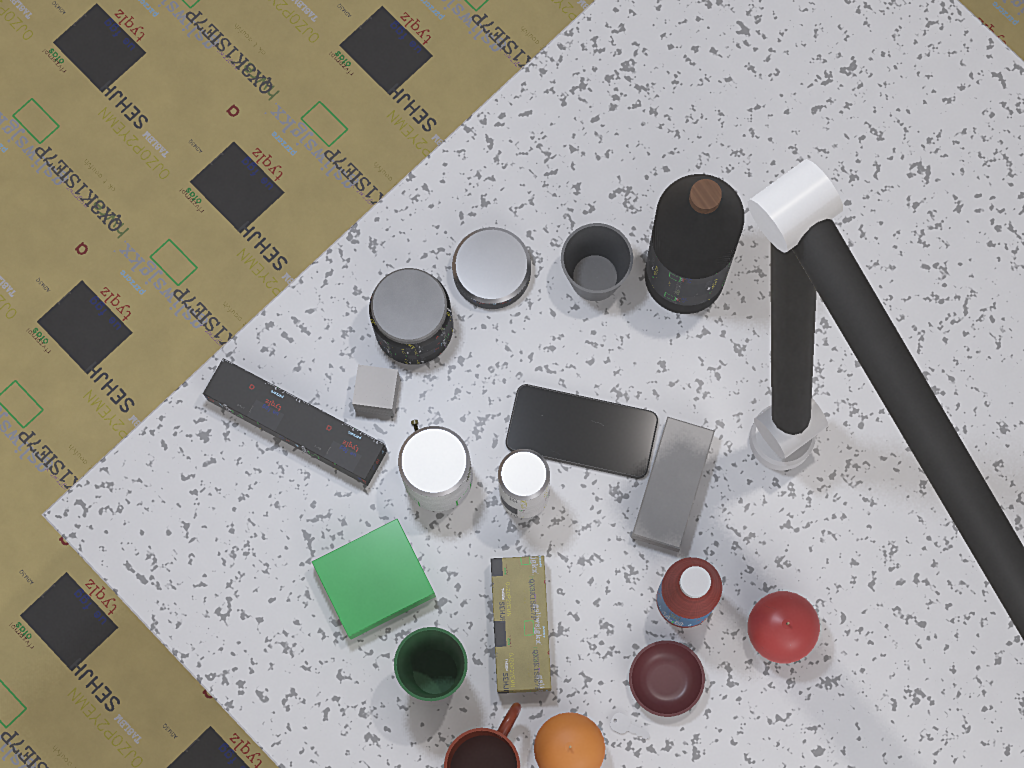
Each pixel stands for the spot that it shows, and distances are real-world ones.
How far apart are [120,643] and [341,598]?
0.821 metres

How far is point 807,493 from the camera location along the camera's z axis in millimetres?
2422

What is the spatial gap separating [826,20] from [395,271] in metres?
0.575

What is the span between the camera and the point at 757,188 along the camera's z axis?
98.02 inches

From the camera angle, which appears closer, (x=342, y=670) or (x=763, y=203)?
(x=763, y=203)

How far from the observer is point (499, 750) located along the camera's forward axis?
2366 millimetres

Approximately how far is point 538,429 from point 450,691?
31.3 cm

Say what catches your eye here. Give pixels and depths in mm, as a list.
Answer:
- bottle (689, 592): 2238 mm

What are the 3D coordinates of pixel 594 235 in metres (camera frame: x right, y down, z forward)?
(0.088, -0.158, 2.421)

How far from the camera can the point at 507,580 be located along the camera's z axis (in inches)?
93.27

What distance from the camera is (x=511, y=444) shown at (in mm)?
2427

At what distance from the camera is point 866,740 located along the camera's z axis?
2.369 metres

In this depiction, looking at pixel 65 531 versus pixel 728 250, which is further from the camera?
pixel 65 531

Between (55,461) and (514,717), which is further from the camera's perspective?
(55,461)

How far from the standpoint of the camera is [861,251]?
8.118 feet

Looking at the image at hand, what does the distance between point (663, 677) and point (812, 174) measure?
2.476ft

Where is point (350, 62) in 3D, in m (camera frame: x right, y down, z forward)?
(-0.232, -0.462, 3.261)

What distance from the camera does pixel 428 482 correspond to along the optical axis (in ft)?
7.600
